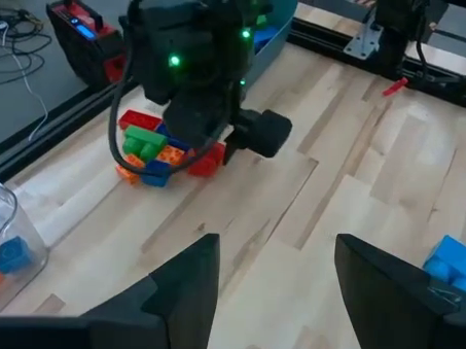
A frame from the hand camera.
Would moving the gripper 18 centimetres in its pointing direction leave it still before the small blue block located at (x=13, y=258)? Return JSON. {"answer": true}
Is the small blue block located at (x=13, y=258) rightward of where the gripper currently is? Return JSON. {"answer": false}
